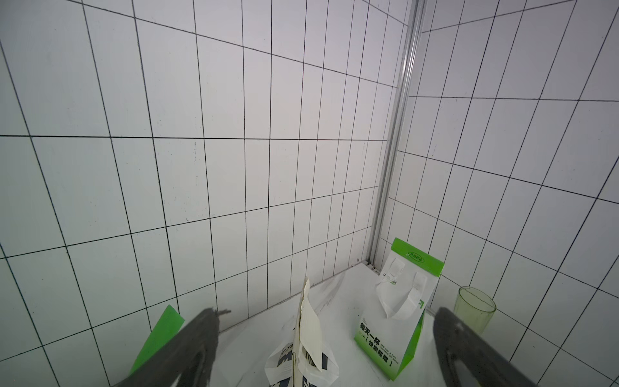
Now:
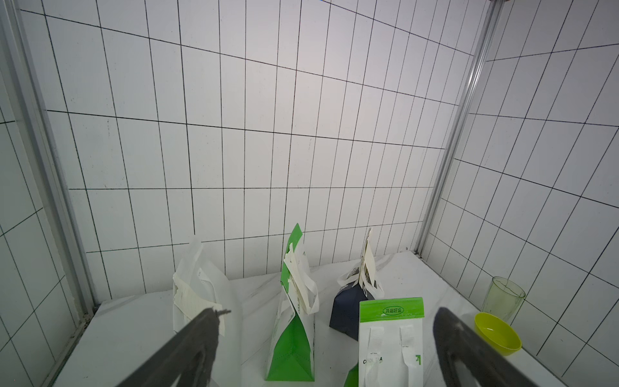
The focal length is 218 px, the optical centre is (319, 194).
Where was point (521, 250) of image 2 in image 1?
[481, 250]
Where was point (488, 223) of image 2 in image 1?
[443, 223]
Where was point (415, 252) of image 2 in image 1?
[367, 261]
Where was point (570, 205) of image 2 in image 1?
[531, 196]
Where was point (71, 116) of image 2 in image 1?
out of view
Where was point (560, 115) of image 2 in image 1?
[511, 92]
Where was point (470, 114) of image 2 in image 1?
[410, 96]
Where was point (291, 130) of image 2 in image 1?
[156, 131]
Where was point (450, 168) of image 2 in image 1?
[394, 162]
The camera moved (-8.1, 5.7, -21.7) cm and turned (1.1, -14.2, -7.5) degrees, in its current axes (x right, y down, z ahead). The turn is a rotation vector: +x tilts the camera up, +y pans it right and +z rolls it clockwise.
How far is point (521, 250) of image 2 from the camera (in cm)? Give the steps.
Same point in image 1: (481, 250)
Lens distortion: small
Without the rotation = (481, 250) rotated by (-1.1, 14.2, 7.5) degrees = (575, 301)
Disparity in x = 575 - 521 = 54 px
Pixels from centre = 575 - 319 = 256 px
Depth = (focal length * move right - pixels from centre * move ahead) / disparity = (218 * (-8.1) - 256 * (-21.7)) / 54 = (-1765.8 - (-5555.2)) / 54 = 3789.4 / 54 = 70.2 cm
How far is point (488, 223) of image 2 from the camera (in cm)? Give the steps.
Same point in image 1: (443, 223)
Lens distortion: small
Without the rotation = (443, 223) rotated by (-1.1, 14.2, 7.5) degrees = (522, 257)
Disparity in x = 522 - 488 = 34 px
Pixels from centre = 522 - 319 = 203 px
Depth = (focal length * move right - pixels from centre * move ahead) / disparity = (218 * (-8.1) - 203 * (-21.7)) / 34 = (-1765.8 - (-4405.1)) / 34 = 2639.3 / 34 = 77.6 cm
